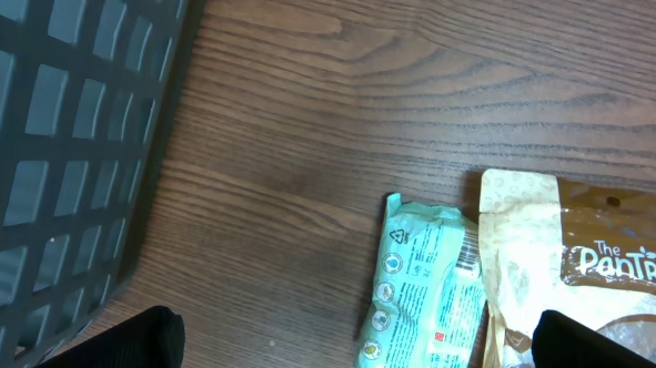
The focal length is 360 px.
Query: Compute the distance from the fingertips to the teal packet. Reply in plain English.
Result: Distance from the claw tips to the teal packet is estimated at 14.5 cm.
Query: Which way should the end effector shift to line up with the beige bag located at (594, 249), left or right? Reply in plain English.
Result: The beige bag is positioned to the gripper's right.
Query: Please report the distance between the lens and the beige bag. Reply in plain English.
Result: Along the camera's viewing axis, the beige bag is 19.7 cm out.
